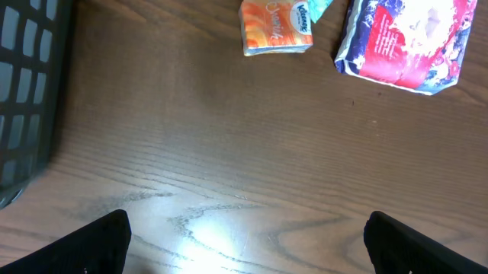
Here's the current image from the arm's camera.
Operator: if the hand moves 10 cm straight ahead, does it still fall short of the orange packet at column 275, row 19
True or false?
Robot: true
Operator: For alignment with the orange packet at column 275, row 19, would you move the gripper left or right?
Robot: Easy: right.
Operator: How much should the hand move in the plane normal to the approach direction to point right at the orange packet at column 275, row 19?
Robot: Move 3.1 cm right and 7.0 cm up.
